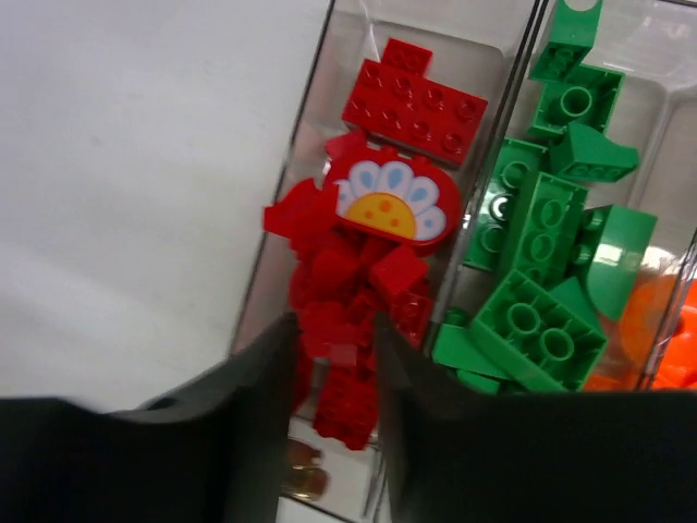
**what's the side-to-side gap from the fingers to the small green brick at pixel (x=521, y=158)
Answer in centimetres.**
8.8 cm to the right to line up with the small green brick at pixel (x=521, y=158).

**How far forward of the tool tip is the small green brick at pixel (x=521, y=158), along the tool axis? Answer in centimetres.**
About 9.0 cm, forward only.

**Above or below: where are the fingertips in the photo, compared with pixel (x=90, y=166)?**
The fingertips appear below pixel (x=90, y=166) in the photo.

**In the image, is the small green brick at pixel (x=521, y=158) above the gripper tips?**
Yes.

